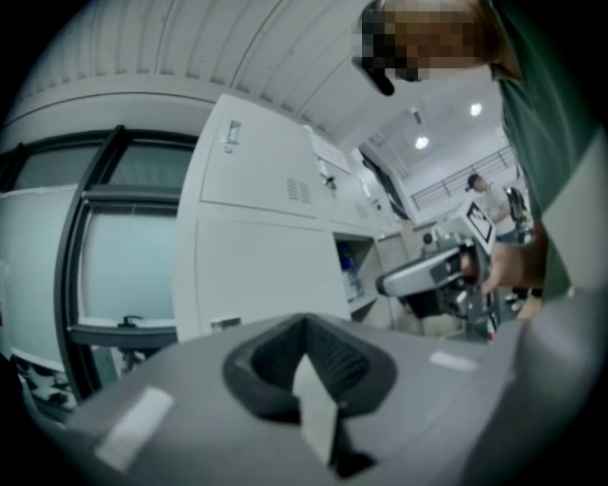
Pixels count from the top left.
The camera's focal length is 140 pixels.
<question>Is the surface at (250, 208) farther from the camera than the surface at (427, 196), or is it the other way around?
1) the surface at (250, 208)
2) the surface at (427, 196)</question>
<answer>2)</answer>
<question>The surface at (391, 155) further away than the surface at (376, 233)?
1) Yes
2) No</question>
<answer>1)</answer>
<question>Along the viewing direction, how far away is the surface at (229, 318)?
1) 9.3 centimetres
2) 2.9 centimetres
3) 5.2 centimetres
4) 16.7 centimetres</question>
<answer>4)</answer>
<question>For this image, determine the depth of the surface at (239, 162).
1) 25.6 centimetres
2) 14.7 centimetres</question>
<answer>1)</answer>
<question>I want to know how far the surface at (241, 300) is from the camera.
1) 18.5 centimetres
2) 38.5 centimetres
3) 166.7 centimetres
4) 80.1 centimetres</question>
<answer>1)</answer>
